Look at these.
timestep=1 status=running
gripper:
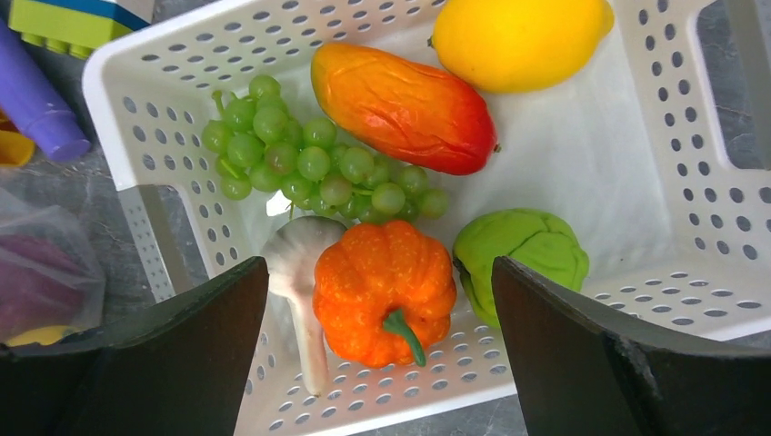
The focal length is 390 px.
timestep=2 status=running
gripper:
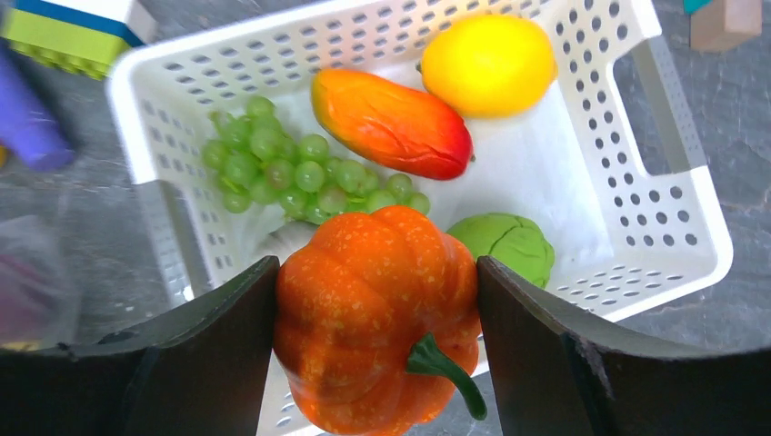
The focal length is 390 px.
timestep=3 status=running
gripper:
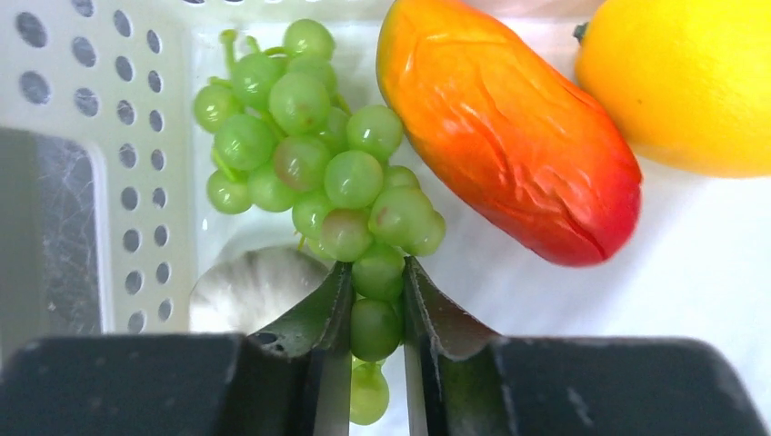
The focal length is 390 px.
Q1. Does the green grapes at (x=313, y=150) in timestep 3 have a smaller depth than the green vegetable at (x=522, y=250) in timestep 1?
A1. Yes.

